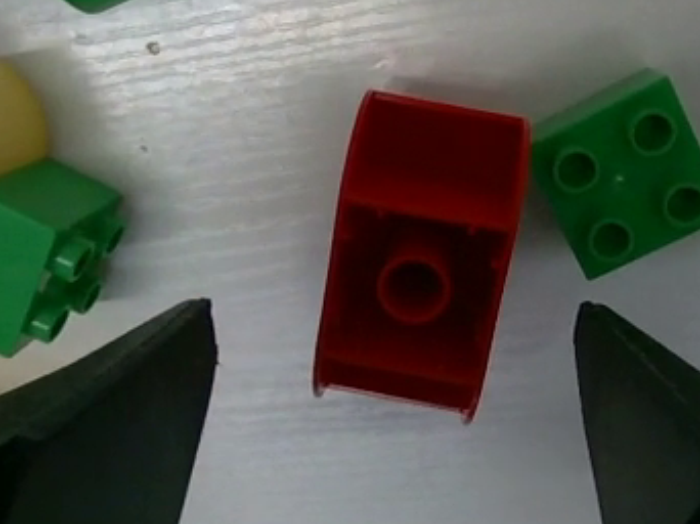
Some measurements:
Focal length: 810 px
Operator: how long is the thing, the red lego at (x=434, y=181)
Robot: Physically, the red lego at (x=434, y=181) is about 5.7 cm in length.
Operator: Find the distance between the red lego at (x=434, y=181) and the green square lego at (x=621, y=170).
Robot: The actual distance between the red lego at (x=434, y=181) and the green square lego at (x=621, y=170) is close to 3.8 cm.
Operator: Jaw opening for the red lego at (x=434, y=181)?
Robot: To grasp the red lego at (x=434, y=181), the gripper must open about 3.1 cm.
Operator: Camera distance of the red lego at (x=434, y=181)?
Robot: The distance from the camera to the red lego at (x=434, y=181) comes out to 14.9 cm.
